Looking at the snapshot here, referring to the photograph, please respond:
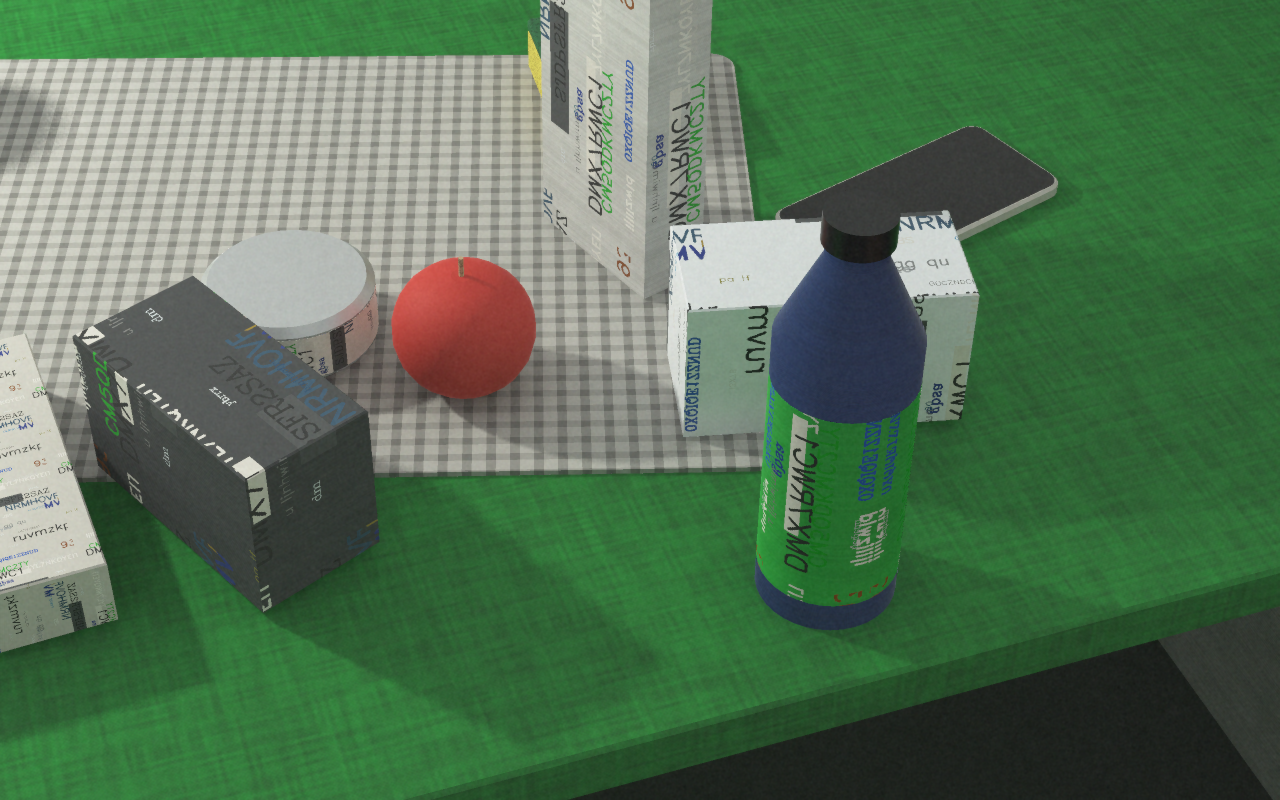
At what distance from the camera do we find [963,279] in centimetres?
100.8

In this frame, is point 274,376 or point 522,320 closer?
point 274,376

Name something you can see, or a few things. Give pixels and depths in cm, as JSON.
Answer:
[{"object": "box", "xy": [229, 440], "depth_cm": 91.5}]

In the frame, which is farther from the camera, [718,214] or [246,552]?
[718,214]

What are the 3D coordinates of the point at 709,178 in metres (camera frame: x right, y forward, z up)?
(0.038, 1.197, 0.120)

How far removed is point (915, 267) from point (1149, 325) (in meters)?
0.164

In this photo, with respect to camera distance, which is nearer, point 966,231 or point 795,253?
point 795,253

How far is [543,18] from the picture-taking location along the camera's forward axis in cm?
108.5

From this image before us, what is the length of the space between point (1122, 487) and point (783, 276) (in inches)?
7.31

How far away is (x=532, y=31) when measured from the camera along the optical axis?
1.248m

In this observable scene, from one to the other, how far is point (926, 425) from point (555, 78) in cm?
25.3

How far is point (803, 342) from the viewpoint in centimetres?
86.2

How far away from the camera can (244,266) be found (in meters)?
1.075

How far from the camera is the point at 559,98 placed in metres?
1.103

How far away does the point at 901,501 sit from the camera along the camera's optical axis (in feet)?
3.019

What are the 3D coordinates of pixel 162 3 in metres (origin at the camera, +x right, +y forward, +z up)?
(-0.288, 1.330, 0.239)

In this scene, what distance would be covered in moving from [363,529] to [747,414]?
190 mm

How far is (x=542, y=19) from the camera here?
1.086 m
